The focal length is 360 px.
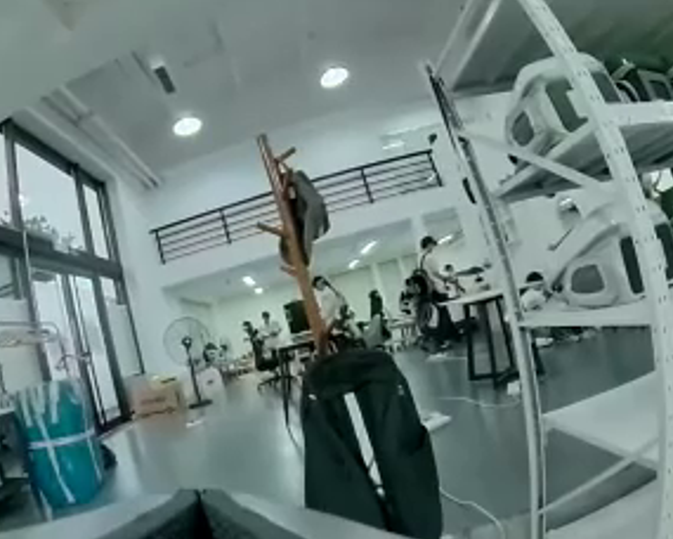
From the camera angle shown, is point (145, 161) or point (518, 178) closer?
point (518, 178)

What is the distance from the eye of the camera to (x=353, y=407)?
0.85m

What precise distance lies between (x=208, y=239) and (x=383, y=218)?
318.7cm

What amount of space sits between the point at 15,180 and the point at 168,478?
3.84 m

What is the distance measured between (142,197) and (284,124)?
3124 millimetres

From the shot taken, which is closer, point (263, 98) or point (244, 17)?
point (244, 17)

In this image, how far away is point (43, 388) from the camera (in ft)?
5.71

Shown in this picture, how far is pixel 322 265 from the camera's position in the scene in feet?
21.58

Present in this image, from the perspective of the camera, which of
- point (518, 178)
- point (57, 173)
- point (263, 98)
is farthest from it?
point (263, 98)

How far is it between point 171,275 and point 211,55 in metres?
3.84

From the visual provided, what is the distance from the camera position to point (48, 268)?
3.41m

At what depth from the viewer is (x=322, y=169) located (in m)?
6.66

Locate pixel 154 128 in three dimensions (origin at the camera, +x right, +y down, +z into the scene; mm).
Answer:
(-2897, -2504, 5395)

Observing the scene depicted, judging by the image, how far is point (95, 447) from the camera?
1.99 m

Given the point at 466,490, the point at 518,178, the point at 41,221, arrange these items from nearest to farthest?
the point at 518,178
the point at 466,490
the point at 41,221

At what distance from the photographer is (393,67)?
6.11 meters

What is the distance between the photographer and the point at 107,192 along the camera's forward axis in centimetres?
557.3

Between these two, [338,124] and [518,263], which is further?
[338,124]

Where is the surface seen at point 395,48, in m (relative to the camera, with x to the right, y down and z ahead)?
(1.121, -3.501, 5.670)

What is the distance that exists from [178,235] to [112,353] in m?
2.81

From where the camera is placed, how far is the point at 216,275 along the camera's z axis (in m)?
6.32

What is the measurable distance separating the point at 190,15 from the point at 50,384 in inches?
94.00

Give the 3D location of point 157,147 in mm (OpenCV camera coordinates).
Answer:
(-3113, -2346, 5880)
